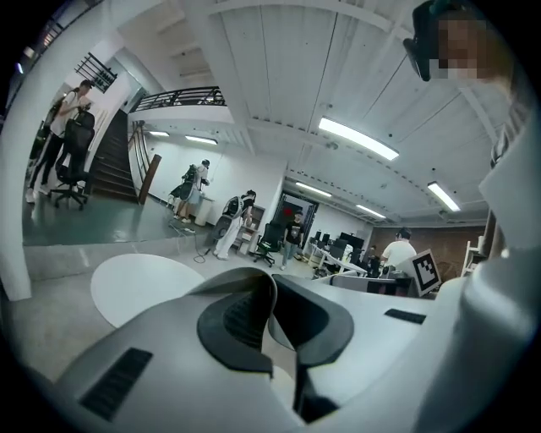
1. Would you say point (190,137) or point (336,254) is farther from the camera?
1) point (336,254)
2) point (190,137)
2) point (190,137)
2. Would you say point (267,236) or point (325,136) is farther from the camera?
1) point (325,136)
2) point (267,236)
2) point (267,236)
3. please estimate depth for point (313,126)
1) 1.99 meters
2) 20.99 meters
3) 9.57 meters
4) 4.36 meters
1) 1.99 meters
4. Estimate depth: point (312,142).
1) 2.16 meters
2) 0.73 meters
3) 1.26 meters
1) 2.16 meters
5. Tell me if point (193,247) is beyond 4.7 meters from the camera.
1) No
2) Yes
1) No
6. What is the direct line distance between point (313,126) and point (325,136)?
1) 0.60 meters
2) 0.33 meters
2) 0.33 meters
